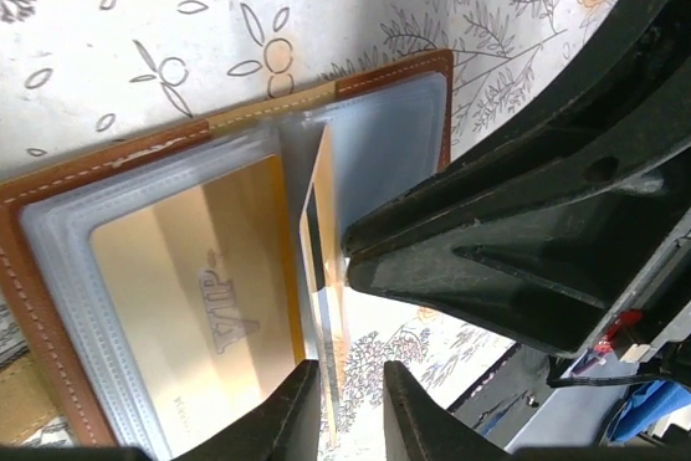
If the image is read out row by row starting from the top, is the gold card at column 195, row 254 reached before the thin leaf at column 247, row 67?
no
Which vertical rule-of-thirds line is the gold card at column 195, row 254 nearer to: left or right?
left
